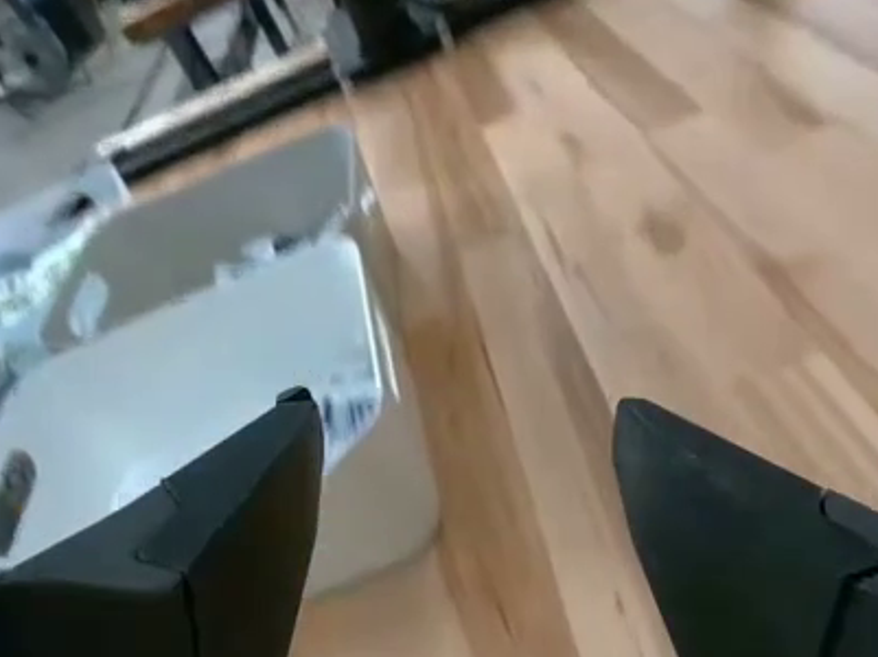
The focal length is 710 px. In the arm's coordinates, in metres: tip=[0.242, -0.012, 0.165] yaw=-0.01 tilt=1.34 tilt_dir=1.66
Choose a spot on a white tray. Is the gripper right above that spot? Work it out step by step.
White tray: pixel (189, 408)
Spot straight below the gripper: below the image
Gap right in the image ≈ -0.199 m
Gap up in the image ≈ 0.210 m
Image right, in the arm's axes = (cos(yaw), sin(yaw)) = (cos(-0.01), sin(-0.01)) = (1.000, -0.010)
Image up, in the arm's axes = (-sin(yaw), cos(yaw)) = (0.010, 1.000)
Move = gap right × image right + gap up × image up = -0.199 × (1.000, -0.010) + 0.210 × (0.010, 1.000) = (-0.197, 0.212) m
Goal = tip + move = (0.242, -0.012) + (-0.197, 0.212) = (0.045, 0.200) m
Distance to move = √((-0.197)² + 0.212²) = 0.289 m
Lined up (within 0.02 m)? 0.289 ≥ 0.02, so no
